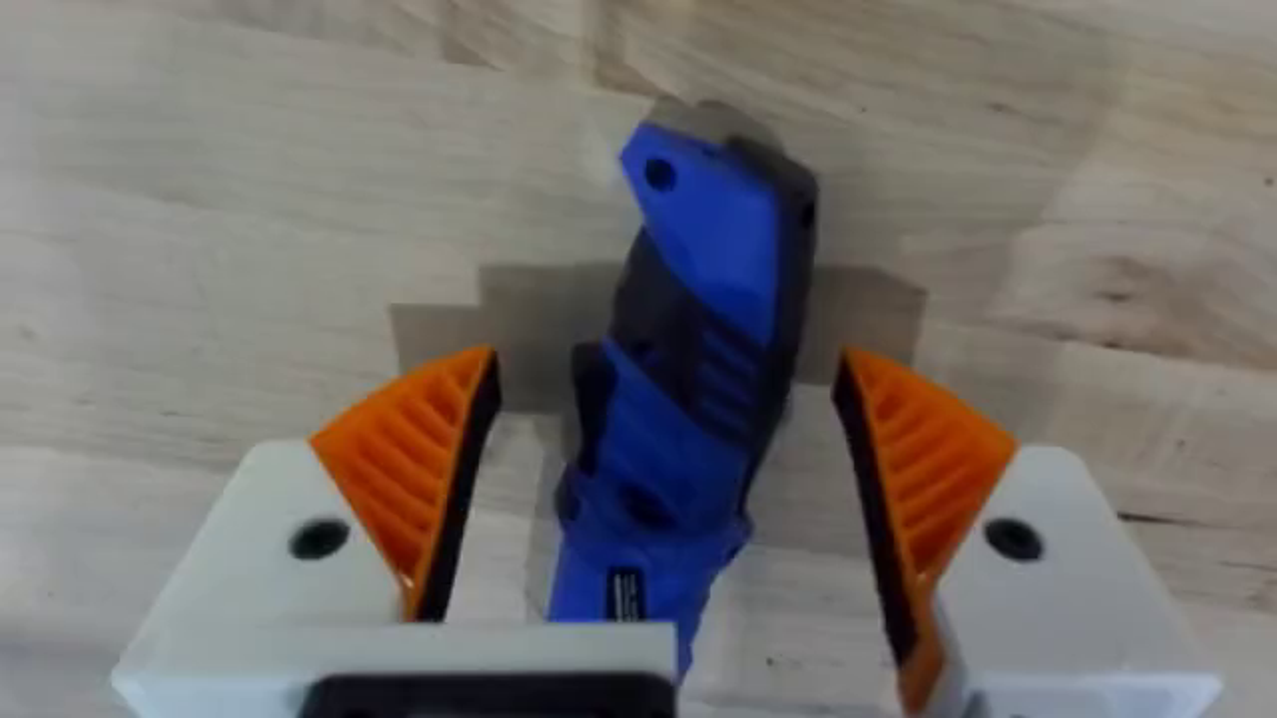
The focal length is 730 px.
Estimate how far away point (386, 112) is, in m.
0.183
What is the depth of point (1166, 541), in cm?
24.3
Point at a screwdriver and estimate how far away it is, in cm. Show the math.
Location: (687, 399)
Endpoints: (571, 364), (783, 415)
Apparent size = √((783 − 571)² + (415 − 364)²) = 218 px
Physical size ≈ 5.6 cm
Depth = focal length × physical size / apparent size = 730 × 5.6 / 218 = 18.8 cm
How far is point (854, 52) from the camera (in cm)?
17.5
